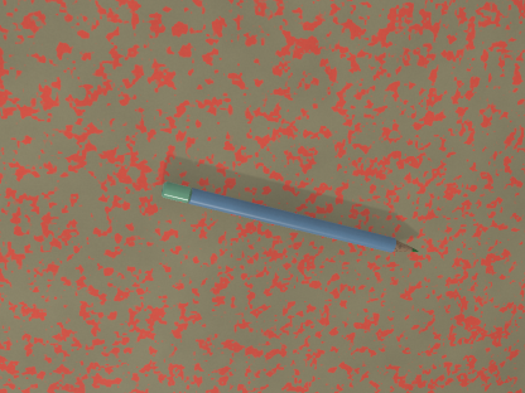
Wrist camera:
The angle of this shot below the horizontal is 73°.
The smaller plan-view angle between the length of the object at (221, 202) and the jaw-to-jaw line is 16°.
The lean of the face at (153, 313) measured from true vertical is 90°.
